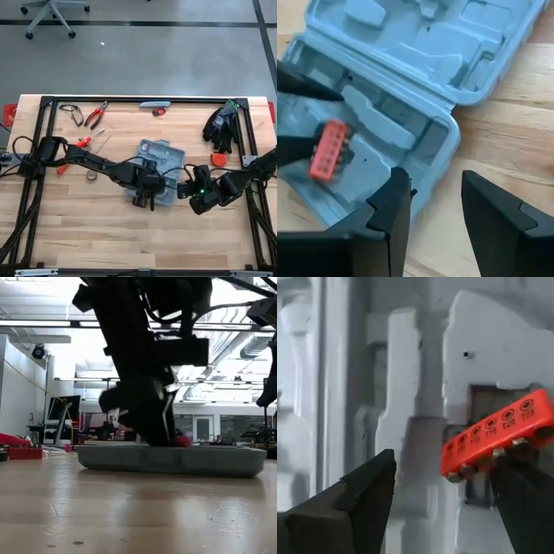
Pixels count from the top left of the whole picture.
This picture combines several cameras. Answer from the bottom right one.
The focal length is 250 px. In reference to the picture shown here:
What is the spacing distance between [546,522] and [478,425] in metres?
0.04

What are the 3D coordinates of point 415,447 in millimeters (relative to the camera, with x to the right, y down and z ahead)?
(0, 15, 120)

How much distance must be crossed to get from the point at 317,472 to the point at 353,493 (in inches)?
2.70

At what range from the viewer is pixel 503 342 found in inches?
4.10

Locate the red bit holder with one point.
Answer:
(501, 444)

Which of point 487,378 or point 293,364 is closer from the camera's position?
point 487,378

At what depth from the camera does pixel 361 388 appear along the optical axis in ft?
0.42

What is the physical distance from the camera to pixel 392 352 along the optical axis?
0.386 feet

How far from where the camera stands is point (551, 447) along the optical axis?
0.333ft

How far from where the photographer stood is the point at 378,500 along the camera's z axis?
0.08 m

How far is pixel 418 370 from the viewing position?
11.5 cm

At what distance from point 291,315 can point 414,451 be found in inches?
3.97

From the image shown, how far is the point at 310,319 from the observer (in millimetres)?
133

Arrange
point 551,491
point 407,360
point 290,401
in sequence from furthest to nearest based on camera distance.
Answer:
point 290,401
point 407,360
point 551,491

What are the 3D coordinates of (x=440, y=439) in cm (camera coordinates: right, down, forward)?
(1.2, 1.1, 11.6)

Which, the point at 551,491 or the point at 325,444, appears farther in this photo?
the point at 325,444

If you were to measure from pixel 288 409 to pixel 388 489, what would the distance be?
93 mm

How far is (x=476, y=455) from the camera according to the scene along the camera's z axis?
0.303 ft
